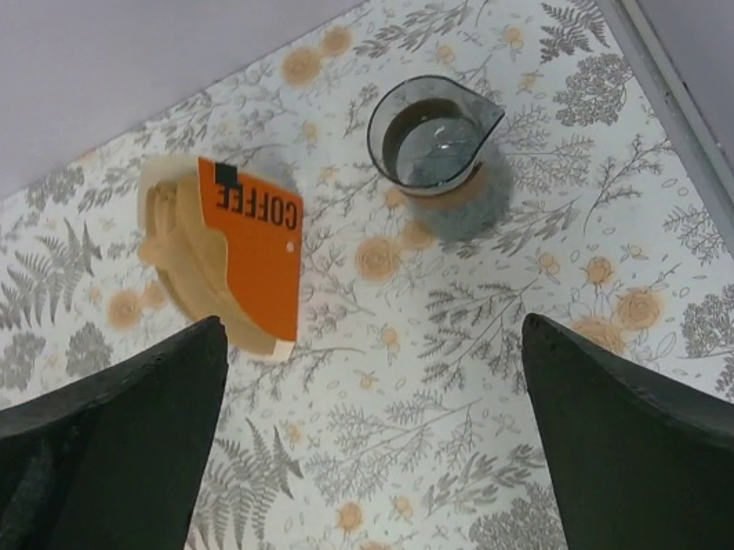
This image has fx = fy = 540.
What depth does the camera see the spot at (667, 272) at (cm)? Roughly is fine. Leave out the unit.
39
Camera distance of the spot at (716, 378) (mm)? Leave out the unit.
368
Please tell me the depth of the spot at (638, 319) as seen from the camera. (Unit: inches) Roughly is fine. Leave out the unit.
15
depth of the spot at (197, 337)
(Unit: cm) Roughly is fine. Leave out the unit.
13
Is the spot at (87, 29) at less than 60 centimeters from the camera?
Yes.
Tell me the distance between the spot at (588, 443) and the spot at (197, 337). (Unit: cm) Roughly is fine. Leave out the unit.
9
